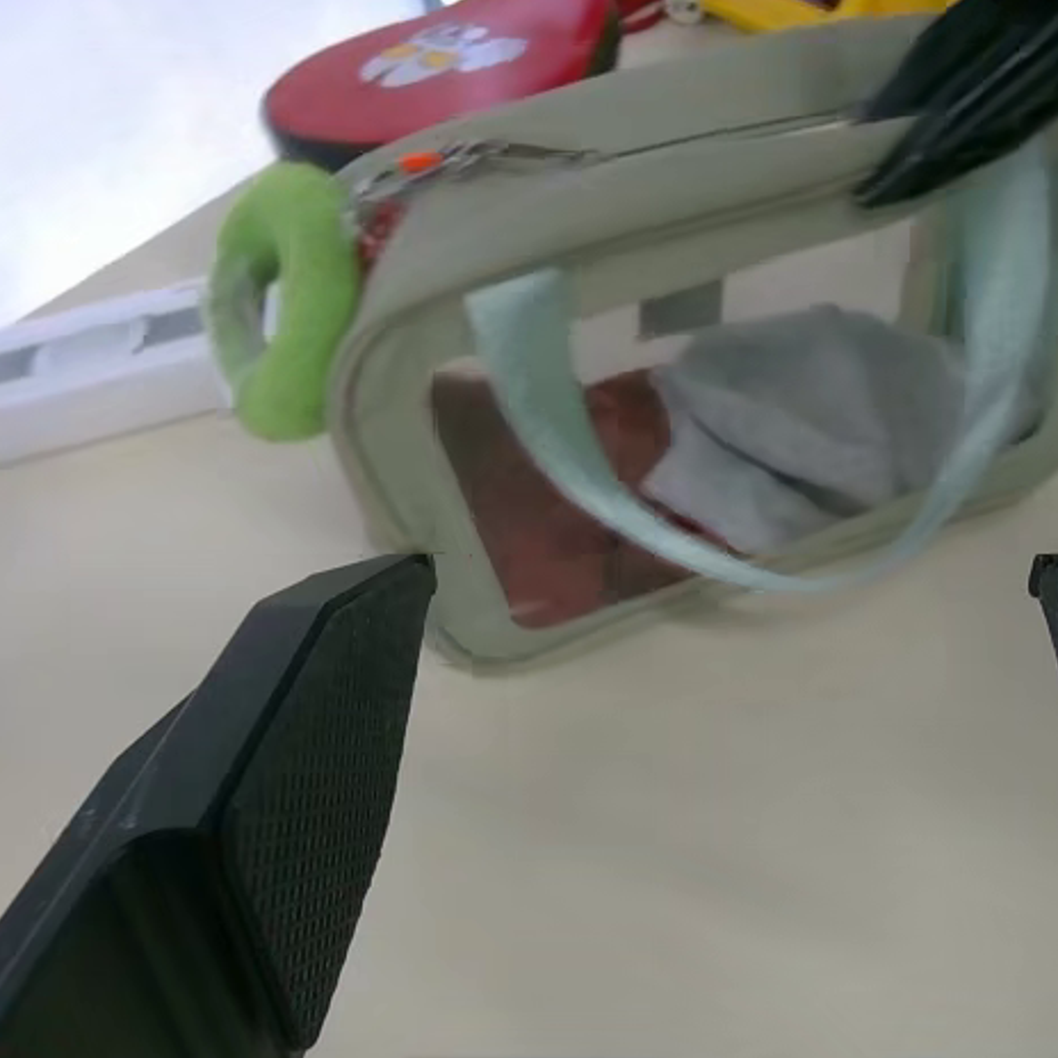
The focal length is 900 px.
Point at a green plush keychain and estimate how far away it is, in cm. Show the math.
Pixel: (281, 233)
Edges: (253, 431), (310, 168)
Size in pixels = √((310 − 253)² + (431 − 168)²) = 269 px
Real size ≈ 7.1 cm
Depth = focal length × real size / size in pixels = 900 × 7.1 / 269 = 23.8 cm
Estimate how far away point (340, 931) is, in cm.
7.4
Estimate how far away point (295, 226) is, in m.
0.23
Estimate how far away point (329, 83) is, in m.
0.50
